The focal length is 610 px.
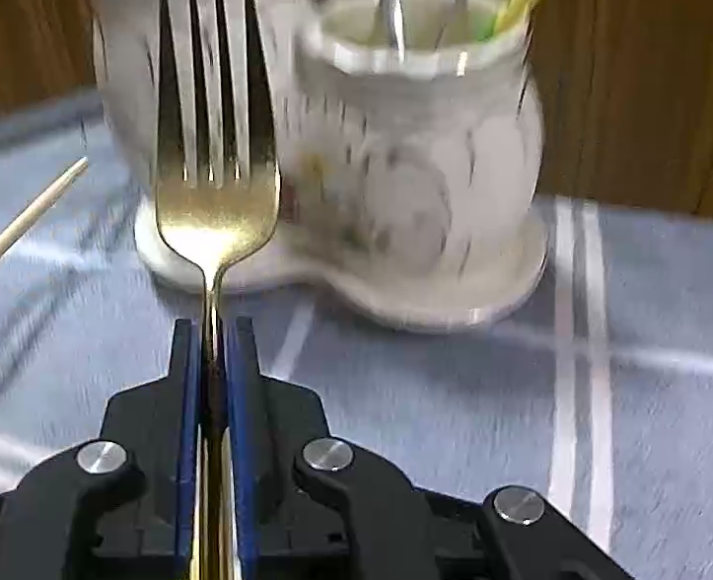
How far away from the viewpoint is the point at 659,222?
28.9cm

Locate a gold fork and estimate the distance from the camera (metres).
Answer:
(216,216), 0.130 metres

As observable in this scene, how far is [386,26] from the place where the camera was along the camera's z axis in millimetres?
219

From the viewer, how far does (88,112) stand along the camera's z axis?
4.767ft

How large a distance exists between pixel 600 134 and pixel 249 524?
50.5cm

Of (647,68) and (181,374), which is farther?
(647,68)

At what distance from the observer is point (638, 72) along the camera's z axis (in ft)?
1.395

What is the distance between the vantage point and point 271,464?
3.28 inches

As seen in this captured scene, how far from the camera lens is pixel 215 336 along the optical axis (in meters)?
0.121

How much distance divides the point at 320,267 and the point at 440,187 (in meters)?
0.074

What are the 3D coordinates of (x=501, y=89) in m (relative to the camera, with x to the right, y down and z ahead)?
(0.048, -0.061, 0.182)

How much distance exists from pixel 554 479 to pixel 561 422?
0.079 feet

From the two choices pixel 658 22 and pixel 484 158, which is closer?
pixel 484 158

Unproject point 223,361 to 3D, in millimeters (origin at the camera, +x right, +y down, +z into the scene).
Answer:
(-25, 14, 116)

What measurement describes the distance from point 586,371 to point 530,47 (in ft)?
1.305

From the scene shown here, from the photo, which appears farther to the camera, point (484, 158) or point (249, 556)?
point (484, 158)

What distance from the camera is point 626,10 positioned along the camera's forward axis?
0.407 m

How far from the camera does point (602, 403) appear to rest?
21.8 cm
